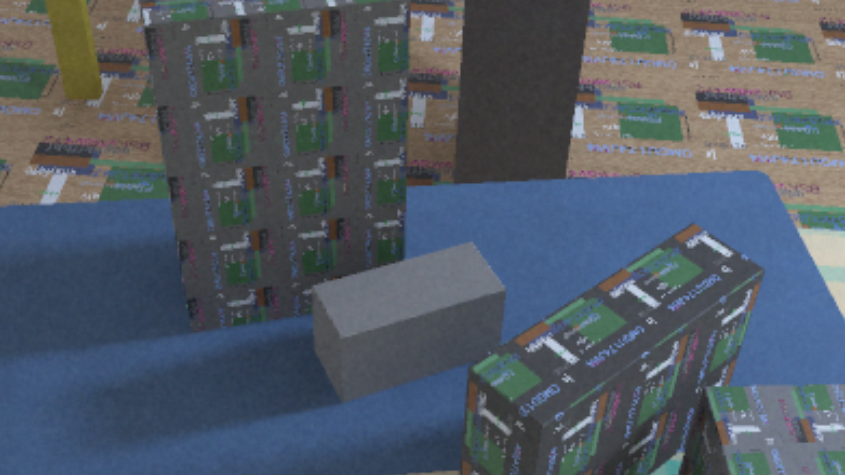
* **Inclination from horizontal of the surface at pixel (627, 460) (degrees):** 90
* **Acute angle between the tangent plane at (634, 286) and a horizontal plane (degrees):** 0
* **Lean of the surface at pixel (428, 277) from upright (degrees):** 90
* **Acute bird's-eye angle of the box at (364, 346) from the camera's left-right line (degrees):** 24
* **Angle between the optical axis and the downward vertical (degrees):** 49
